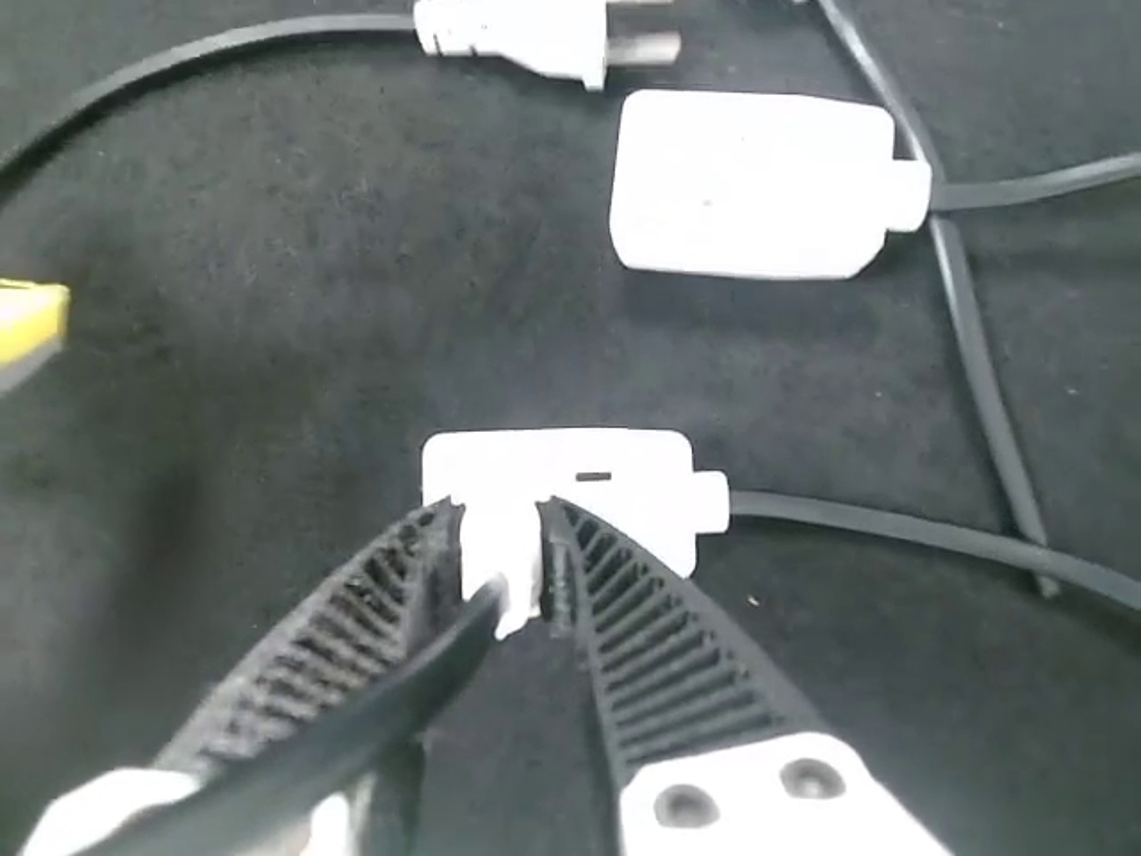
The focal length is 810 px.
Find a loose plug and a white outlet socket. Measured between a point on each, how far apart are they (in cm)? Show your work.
Loose plug: pixel (537, 29), depth ≈ 16.1 cm
White outlet socket: pixel (567, 484), depth ≈ 14.5 cm
Offset in the image plane ≈ 8.9 cm
Depth offset = 16.1 - 14.5 = 1.6 cm
Straight-line distance = sqrt(offset in the image plane^2 + depth offset^2) = sqrt(8.9^2 + 1.6^2) = 9.0 cm
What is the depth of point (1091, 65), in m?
0.164
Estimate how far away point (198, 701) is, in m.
0.171
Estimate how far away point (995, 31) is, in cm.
16.6
